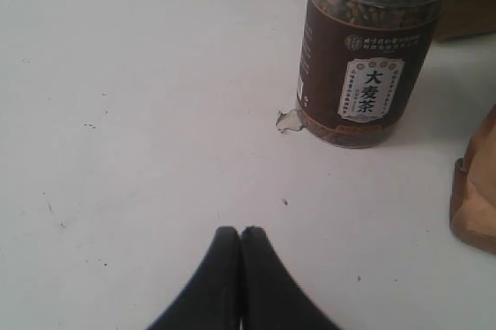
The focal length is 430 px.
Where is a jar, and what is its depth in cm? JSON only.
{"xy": [374, 2], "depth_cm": 21.1}
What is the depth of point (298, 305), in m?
0.078
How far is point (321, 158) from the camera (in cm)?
28.9
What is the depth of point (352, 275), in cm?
23.3
